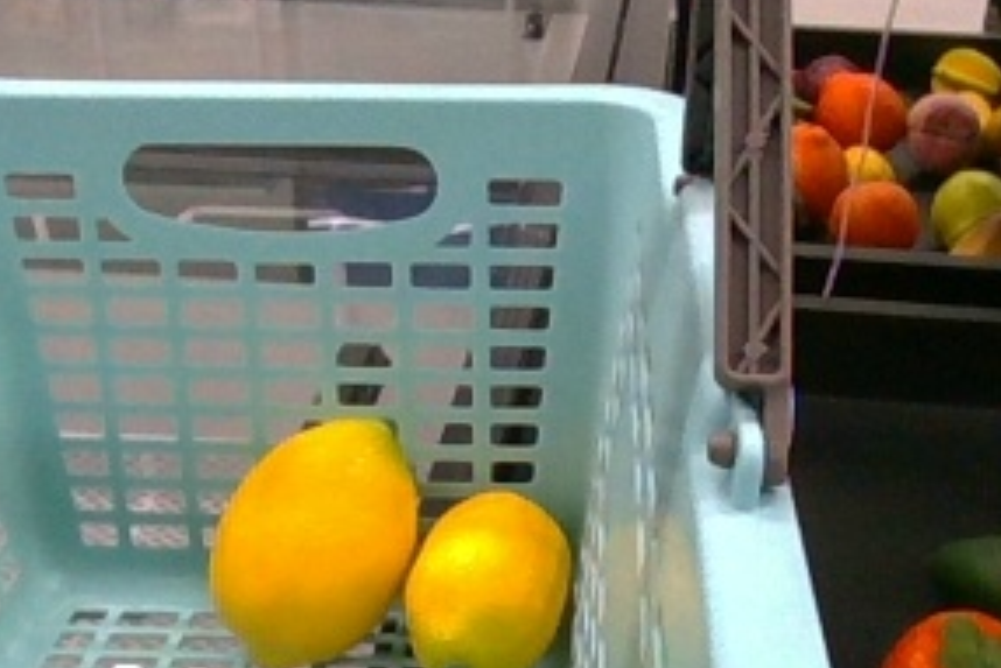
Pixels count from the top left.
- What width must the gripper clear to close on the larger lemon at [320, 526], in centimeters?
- 6.7 centimeters
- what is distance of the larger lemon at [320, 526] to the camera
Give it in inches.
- 18.2 inches
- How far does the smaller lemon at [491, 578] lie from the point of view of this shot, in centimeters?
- 46.0 centimeters
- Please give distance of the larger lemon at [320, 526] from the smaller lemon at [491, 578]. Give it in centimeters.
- 5.9 centimeters
